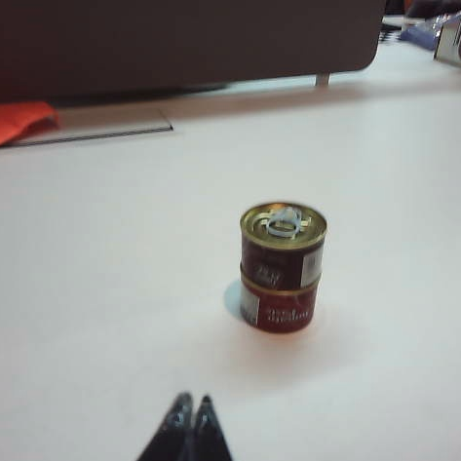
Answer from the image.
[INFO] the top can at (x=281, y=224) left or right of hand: right
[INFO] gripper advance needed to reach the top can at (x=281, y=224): 18 cm
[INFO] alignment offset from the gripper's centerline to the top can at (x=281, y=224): 3 cm right, then 5 cm down
